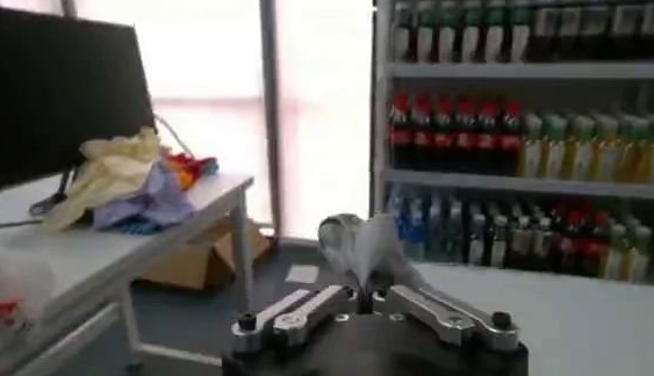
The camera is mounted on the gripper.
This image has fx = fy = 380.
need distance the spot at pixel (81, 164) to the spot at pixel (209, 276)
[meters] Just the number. 1.10
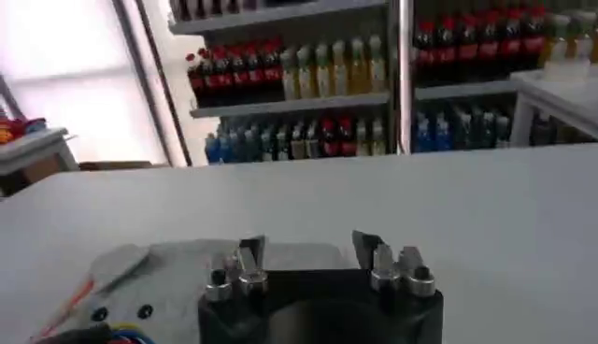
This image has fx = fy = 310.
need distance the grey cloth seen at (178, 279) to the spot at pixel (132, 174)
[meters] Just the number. 0.41
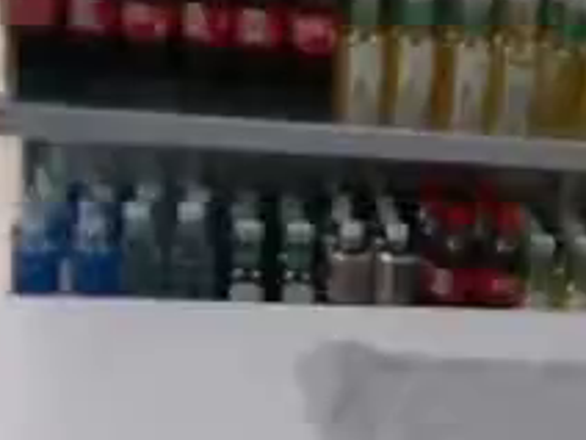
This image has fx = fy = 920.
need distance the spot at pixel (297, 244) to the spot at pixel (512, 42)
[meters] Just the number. 0.41
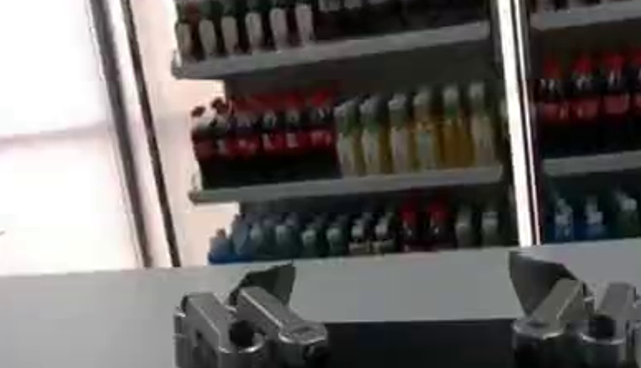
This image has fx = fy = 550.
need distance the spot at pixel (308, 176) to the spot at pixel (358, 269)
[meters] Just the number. 0.87
